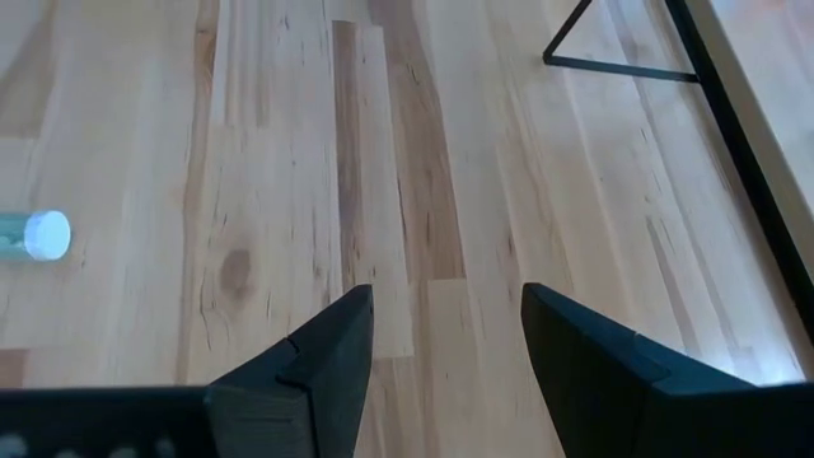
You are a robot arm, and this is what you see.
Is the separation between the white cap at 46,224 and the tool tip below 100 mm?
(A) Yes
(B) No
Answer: (B)
